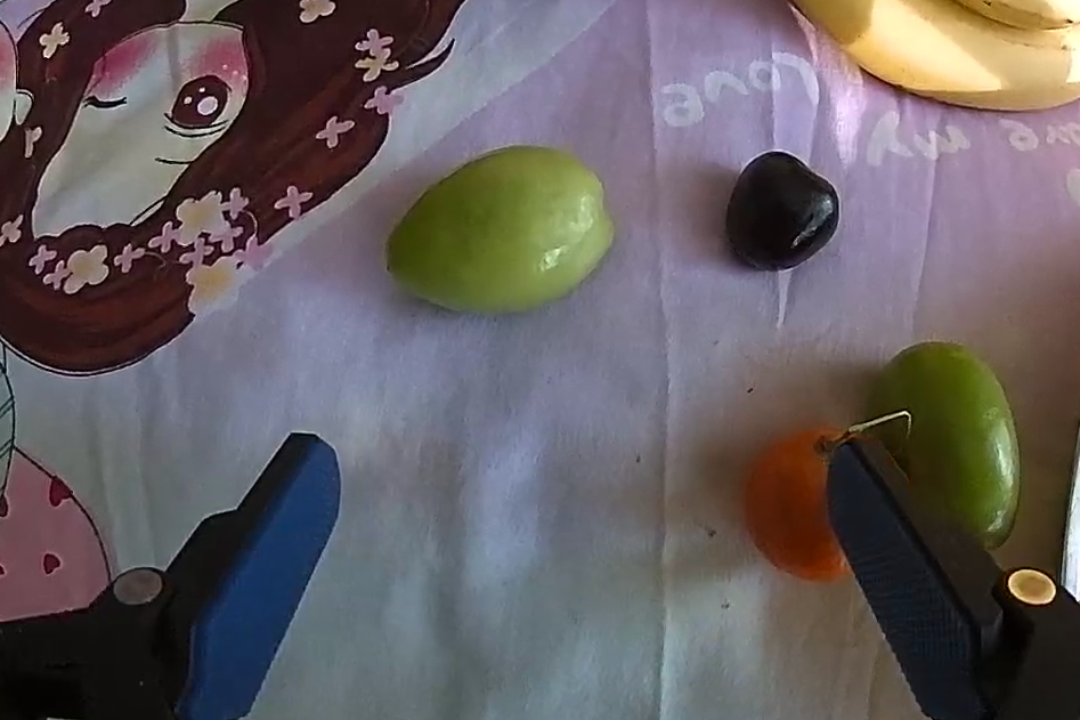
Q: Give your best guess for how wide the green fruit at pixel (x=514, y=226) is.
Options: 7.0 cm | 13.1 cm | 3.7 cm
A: 3.7 cm
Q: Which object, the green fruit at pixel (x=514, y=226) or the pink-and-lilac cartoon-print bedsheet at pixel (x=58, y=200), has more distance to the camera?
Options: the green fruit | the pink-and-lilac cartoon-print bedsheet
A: the pink-and-lilac cartoon-print bedsheet
